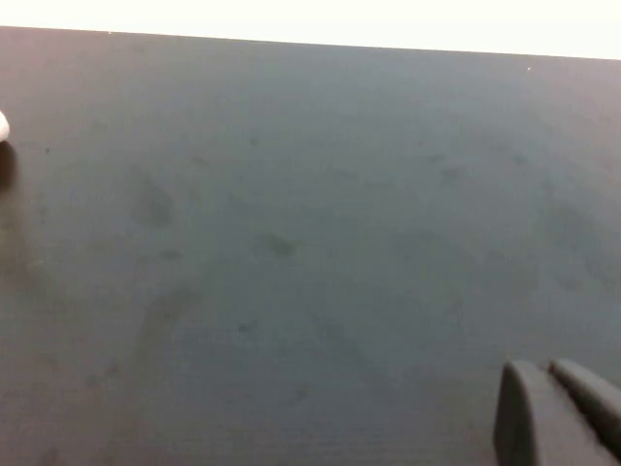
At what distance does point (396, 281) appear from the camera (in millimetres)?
344

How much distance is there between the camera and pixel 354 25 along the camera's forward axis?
60.2 cm

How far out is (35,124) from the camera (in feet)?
1.41

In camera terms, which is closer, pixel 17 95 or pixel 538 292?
pixel 538 292

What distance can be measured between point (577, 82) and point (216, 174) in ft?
1.25

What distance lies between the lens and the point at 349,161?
1.428ft

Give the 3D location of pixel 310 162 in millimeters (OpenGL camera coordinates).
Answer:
(1, 61, -431)

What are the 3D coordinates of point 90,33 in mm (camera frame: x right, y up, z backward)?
(-203, 198, -553)

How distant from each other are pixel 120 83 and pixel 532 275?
35.2 centimetres

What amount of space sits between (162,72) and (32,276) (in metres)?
0.25

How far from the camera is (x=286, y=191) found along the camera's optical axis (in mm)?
402

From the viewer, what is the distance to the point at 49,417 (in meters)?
0.26

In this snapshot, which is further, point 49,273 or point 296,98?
point 296,98

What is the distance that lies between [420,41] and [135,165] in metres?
0.35

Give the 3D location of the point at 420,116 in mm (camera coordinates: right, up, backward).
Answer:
(94, 108, -495)

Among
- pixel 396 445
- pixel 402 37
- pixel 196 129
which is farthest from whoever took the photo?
pixel 402 37

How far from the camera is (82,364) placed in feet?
0.92

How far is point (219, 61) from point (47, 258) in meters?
0.28

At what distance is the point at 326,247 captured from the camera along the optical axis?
0.36 metres

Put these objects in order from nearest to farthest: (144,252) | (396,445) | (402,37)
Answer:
(396,445) → (144,252) → (402,37)

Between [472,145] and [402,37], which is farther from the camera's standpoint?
[402,37]

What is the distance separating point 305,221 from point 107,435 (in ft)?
0.58

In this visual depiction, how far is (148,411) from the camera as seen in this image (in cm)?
26.6
